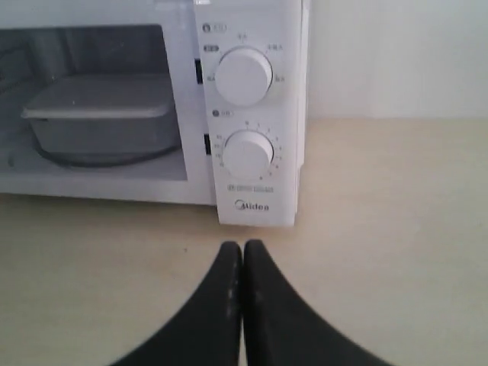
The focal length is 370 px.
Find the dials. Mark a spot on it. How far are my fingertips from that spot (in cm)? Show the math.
Where the fingertips would meet: pixel (241, 267), depth ≈ 12.0 cm
Dials: pixel (244, 76), depth ≈ 29.7 cm
Forward = object depth − fingertip depth = 29.7 − 12.0 = 17.7 cm
Right of the fingertips ≈ 0.2 cm
Down from the fingertips ≈ -10.4 cm
Straight-line distance = √(forward² + right² + down²) = √(17.7² + 0.2² + (-10.4)²) = 20.5 cm
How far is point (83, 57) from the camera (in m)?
0.641
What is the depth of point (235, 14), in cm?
28.9
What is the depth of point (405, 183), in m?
0.487
